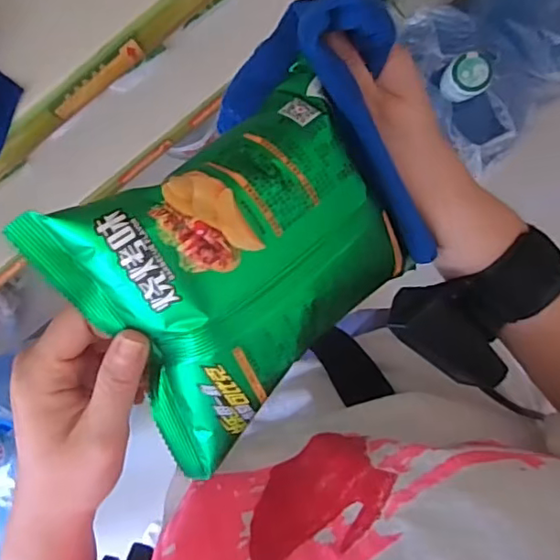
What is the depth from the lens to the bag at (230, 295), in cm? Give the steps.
Edges: (41, 277), (314, 74)
Physical span across the view ≈ 15.6 cm
Span in the image = √((314 - 41)² + (277 - 74)²) = 340 px
Focal length ≈ 580 px
Distance = focal length · physical span / span in the image = 580 · 15.6 / 340 = 26.6 cm
